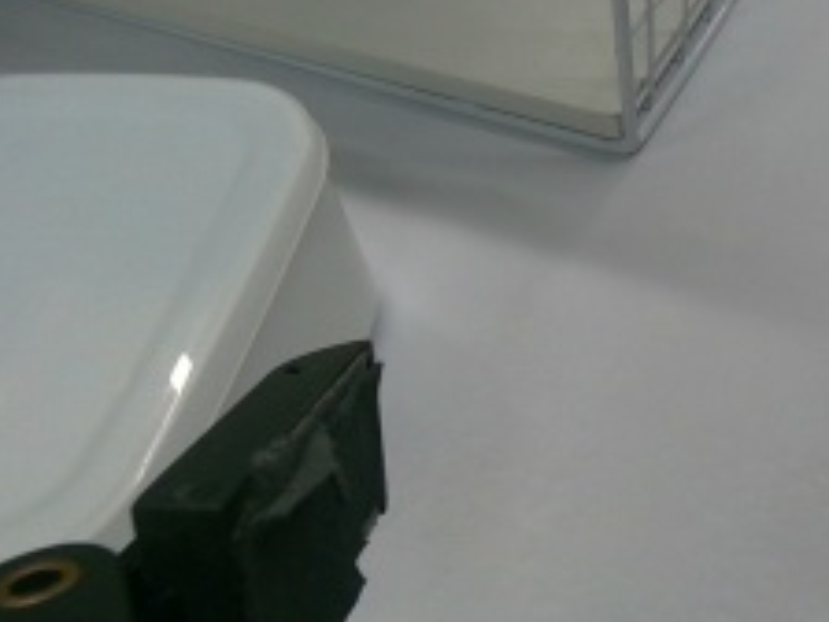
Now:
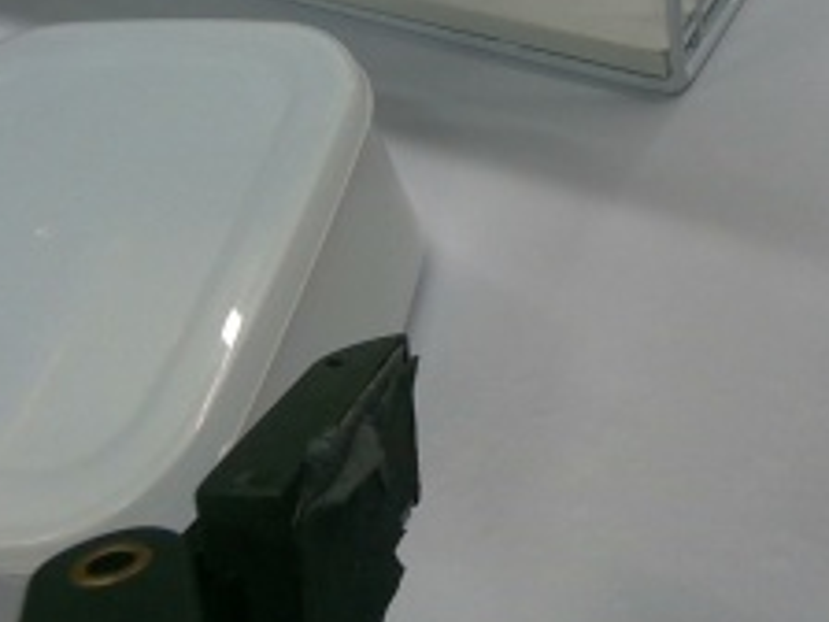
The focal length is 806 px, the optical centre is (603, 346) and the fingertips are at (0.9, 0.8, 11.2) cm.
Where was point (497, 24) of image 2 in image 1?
[453, 83]
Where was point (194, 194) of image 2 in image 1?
[146, 243]
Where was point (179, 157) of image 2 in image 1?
[132, 206]
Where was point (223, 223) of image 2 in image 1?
[175, 272]
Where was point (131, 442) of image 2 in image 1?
[70, 492]
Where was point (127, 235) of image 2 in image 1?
[75, 283]
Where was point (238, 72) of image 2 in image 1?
[194, 125]
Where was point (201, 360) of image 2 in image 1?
[147, 408]
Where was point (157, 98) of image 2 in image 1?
[111, 149]
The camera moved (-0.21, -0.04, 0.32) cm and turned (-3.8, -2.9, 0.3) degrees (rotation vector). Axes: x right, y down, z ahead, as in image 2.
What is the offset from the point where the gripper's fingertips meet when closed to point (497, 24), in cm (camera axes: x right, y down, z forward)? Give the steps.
In image 1: (453, 83)
Lens distortion: small
Without the rotation = (453, 83) rotated by (3.8, 2.9, -0.3) degrees = (490, 26)
Parallax in x = 490 - 497 = -7 px, too small to triangulate
Depth by eye: about 25.1 cm
Right of the camera = (x - centre x) * depth / focal length = (497 - 603) * 25.1 / 806 = -3.3 cm
Down from the camera = (y - centre y) * depth / focal length = (24 - 346) * 25.1 / 806 = -10.0 cm
From the fingertips = (right, down, depth) - fingertips = (-3.3, -10.0, 25.1) - (0.9, 0.8, 11.2) = (-4.2, -10.8, 13.9) cm
Between the fingers? no
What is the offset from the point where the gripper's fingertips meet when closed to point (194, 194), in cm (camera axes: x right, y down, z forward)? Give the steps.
In image 1: (146, 243)
Lens distortion: small
Without the rotation = (146, 243) rotated by (3.8, 2.9, -0.3) degrees = (193, 194)
Parallax in x = 193 - 194 = -1 px, too small to triangulate
Depth by eye: about 16.3 cm
Right of the camera = (x - centre x) * depth / focal length = (194 - 603) * 16.3 / 806 = -8.3 cm
Down from the camera = (y - centre y) * depth / focal length = (194 - 346) * 16.3 / 806 = -3.1 cm
From the fingertips = (right, down, depth) - fingertips = (-8.3, -3.1, 16.3) - (0.9, 0.8, 11.2) = (-9.2, -3.9, 5.1) cm
Between the fingers? no
